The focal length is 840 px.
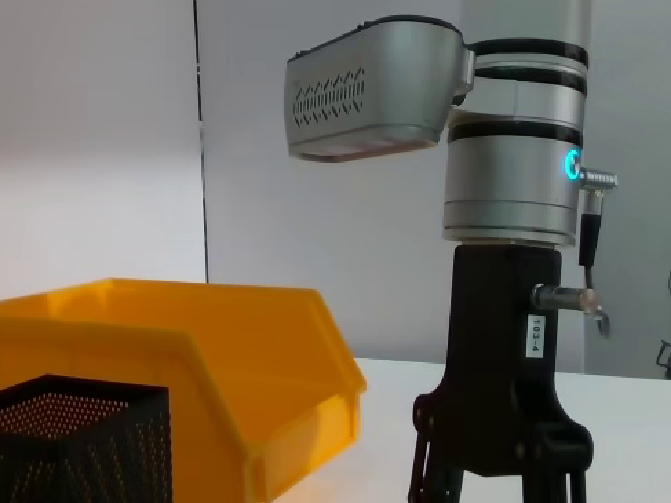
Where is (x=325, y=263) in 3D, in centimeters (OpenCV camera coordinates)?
(-1.0, 1.3, 88.6)

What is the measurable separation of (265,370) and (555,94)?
0.321m

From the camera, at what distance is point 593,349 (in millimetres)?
2425

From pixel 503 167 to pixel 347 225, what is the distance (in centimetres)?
56.9

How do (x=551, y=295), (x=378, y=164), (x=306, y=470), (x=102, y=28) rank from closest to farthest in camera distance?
(x=551, y=295), (x=306, y=470), (x=102, y=28), (x=378, y=164)

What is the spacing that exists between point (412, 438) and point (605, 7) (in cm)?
199.6

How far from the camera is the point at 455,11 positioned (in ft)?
2.691

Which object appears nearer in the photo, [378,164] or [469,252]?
[469,252]

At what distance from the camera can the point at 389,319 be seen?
870mm

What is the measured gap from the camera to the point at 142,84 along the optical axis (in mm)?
810

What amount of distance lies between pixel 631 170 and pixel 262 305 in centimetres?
200.0

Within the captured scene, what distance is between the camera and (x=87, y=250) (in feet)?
2.404

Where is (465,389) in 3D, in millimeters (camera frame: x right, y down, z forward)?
(49, 52, 320)

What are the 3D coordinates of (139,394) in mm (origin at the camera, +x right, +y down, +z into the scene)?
(-87, 64, 376)

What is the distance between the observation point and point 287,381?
56.0cm

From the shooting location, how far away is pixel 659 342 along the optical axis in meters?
2.369

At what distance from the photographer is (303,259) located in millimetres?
893

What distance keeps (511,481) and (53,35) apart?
1.619 ft

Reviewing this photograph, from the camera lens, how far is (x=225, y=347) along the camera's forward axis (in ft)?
1.905

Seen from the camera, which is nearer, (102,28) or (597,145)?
(102,28)

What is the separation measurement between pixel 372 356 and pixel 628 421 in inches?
11.75

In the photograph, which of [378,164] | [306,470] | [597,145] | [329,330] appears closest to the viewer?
[306,470]

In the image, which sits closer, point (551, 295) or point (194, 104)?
point (551, 295)
